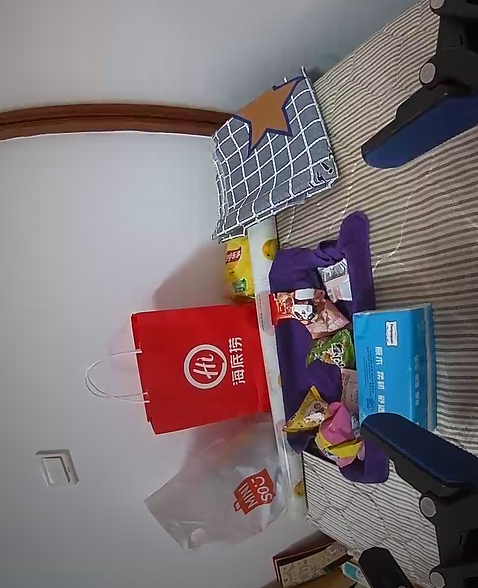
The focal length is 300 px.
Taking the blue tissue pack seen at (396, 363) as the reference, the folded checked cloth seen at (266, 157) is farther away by 10 inches.
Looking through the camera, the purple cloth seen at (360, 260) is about 15 inches away.
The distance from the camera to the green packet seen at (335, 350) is 16 inches.
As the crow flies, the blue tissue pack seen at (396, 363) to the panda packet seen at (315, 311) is 6 inches.
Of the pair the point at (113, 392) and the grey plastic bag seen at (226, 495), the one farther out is the point at (113, 392).
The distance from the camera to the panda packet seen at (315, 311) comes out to 16 inches.
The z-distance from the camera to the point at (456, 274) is 10 inches.
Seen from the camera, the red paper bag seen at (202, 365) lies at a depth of 22 inches.
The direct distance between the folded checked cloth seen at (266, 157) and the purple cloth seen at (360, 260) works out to 11 inches.
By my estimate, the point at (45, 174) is 22 inches from the camera.
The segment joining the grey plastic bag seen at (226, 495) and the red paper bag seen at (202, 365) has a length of 10 inches.
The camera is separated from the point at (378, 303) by 15 inches.
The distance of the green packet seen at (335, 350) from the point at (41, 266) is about 24 inches.
